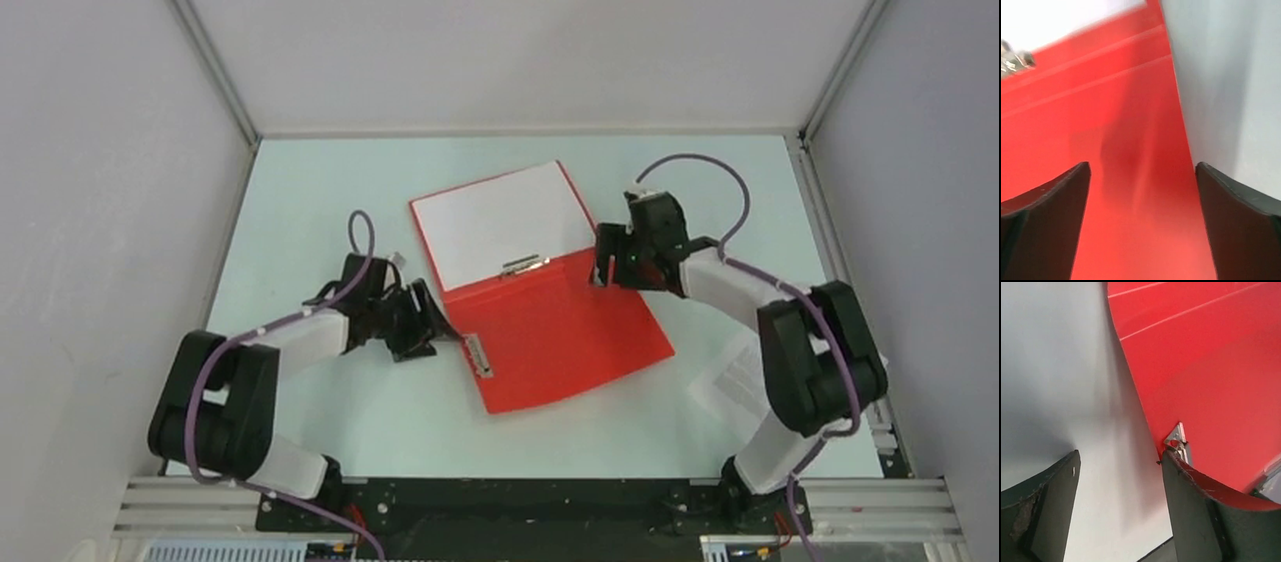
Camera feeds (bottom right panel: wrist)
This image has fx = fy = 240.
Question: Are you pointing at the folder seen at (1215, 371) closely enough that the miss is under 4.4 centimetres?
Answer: nope

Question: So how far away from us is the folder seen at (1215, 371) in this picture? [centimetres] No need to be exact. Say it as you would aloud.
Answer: twenty centimetres

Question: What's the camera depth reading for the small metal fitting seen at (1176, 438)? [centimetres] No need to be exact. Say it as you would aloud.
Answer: twenty-one centimetres

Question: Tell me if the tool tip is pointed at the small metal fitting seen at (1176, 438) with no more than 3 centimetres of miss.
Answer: nope

